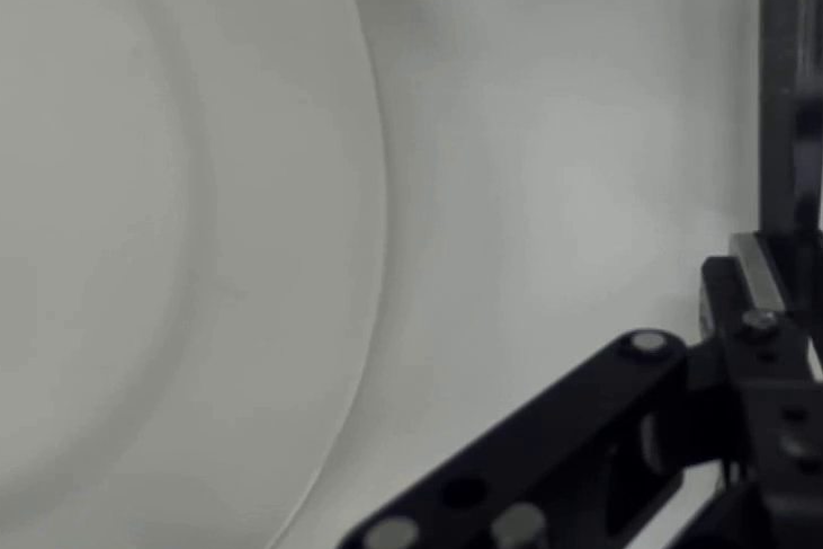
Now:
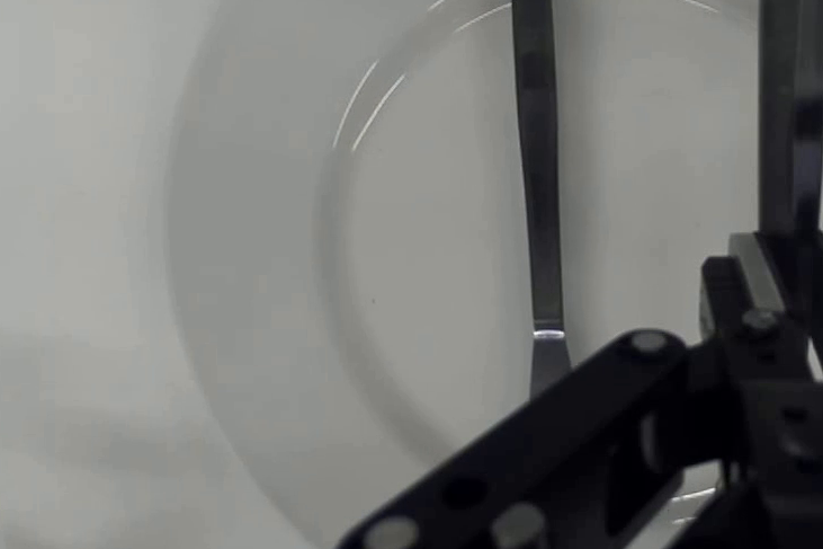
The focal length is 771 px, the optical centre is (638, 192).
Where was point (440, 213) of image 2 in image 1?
out of view
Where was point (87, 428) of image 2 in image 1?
out of view
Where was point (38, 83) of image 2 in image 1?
out of view
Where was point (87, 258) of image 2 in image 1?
out of view
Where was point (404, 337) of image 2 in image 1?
out of view
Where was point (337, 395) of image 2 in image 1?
out of view
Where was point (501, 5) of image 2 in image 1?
out of view
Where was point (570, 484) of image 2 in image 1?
on the gripper
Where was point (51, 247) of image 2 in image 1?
out of view
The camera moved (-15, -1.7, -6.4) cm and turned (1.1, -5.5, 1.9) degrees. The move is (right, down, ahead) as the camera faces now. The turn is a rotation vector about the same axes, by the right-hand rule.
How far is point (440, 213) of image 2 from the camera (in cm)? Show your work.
In image 1: out of view, so can't triangulate
Estimated depth ~ 24.2 cm
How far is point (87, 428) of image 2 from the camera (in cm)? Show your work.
In image 1: out of view, so can't triangulate
Estimated depth ~ 26.6 cm
